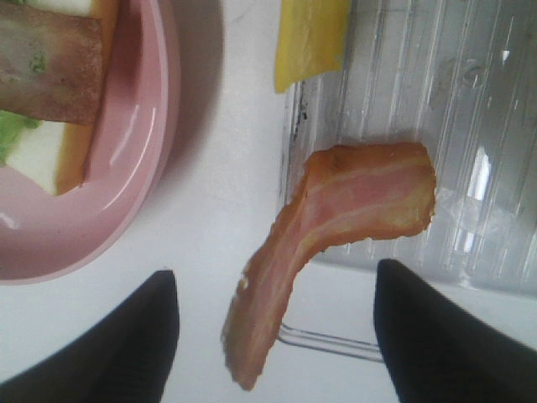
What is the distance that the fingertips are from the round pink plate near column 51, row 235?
Approximately 5.8 inches.
